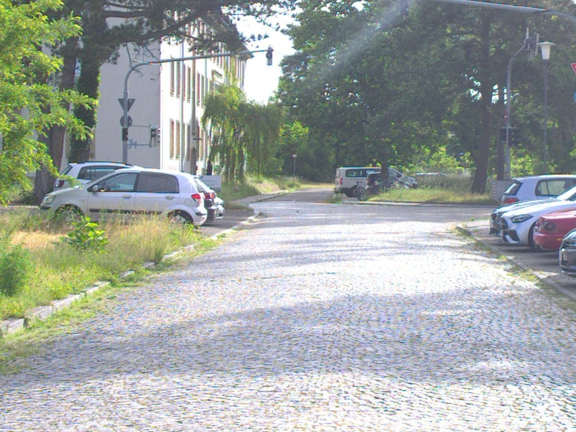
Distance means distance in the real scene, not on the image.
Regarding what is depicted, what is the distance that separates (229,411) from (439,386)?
1984 millimetres

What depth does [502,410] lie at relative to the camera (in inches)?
428

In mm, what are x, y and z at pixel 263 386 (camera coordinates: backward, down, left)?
(-11587, 1191, 175)

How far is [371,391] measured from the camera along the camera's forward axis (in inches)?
452

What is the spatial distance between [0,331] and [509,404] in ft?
19.2

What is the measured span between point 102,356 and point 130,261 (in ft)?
32.2

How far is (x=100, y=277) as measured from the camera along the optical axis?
2109 centimetres

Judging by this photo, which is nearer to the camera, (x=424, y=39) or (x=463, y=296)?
(x=463, y=296)

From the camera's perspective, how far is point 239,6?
184 feet

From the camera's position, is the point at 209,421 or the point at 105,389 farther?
the point at 105,389

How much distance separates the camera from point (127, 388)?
38.2 feet

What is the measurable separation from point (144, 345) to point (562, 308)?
262 inches

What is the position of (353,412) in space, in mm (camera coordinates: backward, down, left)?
(-10584, 1252, -423)

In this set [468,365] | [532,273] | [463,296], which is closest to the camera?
[468,365]

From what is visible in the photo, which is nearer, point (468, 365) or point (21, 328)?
point (468, 365)

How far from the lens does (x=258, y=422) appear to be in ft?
33.2

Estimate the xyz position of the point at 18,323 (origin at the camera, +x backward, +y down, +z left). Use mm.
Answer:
(-15877, 1027, 2585)

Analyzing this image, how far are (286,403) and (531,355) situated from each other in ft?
13.1

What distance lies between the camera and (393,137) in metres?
78.0

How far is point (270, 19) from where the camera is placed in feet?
187

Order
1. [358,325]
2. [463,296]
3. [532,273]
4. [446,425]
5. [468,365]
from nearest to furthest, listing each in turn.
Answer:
[446,425], [468,365], [358,325], [463,296], [532,273]

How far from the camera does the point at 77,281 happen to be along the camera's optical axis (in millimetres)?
20083

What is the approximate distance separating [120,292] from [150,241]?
7.80 metres
